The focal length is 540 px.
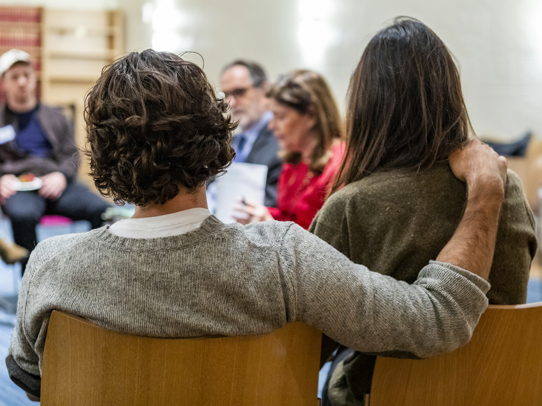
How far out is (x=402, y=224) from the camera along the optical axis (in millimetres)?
1129

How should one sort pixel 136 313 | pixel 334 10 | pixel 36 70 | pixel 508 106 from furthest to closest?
pixel 36 70, pixel 334 10, pixel 508 106, pixel 136 313

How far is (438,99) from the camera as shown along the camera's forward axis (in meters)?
1.17

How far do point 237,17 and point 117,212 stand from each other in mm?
4254

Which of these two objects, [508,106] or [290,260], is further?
[508,106]

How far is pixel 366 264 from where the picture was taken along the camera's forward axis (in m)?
1.18

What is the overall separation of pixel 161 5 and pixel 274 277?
752 centimetres

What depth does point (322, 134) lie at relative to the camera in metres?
2.35

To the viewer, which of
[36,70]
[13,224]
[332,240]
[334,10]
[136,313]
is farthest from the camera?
[36,70]

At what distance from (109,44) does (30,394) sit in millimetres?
8065

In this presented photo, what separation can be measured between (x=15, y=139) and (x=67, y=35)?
15.4ft

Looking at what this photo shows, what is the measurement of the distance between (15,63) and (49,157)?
2.29 ft

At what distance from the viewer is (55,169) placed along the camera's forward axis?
3.78m

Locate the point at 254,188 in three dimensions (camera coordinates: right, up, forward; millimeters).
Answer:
(-63, 54, 2058)

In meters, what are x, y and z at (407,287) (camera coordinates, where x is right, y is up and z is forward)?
(0.23, -0.14, 0.92)

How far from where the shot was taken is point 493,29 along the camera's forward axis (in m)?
4.27

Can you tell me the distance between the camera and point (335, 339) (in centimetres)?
92

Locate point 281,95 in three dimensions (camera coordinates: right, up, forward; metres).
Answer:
(0.04, 0.48, 2.42)

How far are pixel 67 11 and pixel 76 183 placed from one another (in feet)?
16.7

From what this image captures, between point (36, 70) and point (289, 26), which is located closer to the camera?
point (289, 26)

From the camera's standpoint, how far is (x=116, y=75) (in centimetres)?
88

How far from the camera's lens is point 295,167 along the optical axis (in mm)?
2414

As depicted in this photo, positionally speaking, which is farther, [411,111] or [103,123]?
[411,111]
